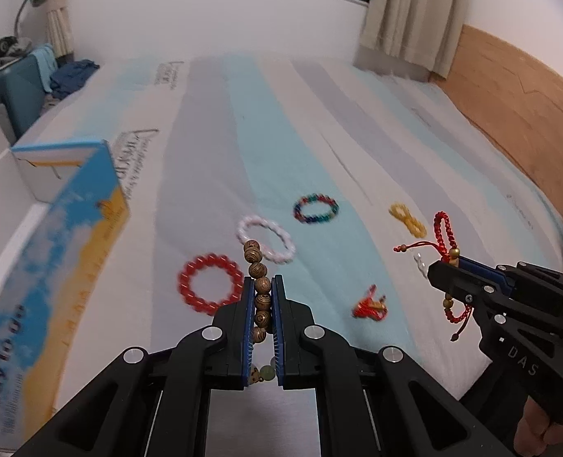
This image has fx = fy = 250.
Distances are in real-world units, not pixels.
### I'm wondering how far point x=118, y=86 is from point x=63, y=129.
Roughly 12.7 in in a straight line.

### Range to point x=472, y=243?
Somewhere near 15.6 in.

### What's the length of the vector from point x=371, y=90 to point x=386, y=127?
They're about 14.2 in apart.

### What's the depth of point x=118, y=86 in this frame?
It's roughly 26.7 in from the lens.

